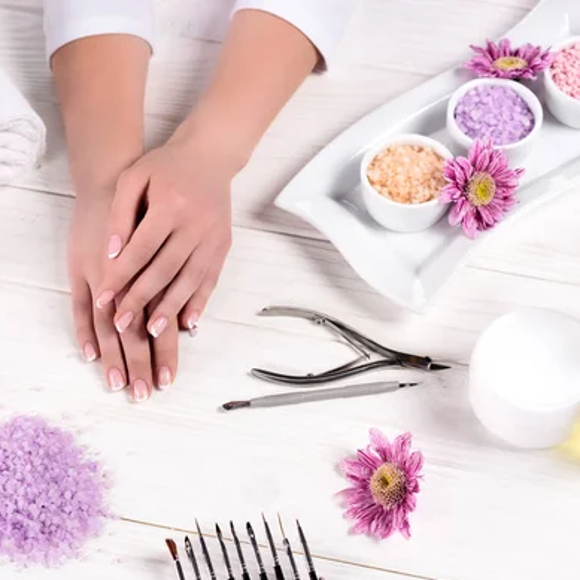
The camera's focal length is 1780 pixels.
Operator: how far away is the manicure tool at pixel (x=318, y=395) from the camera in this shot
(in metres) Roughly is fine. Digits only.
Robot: 1.3
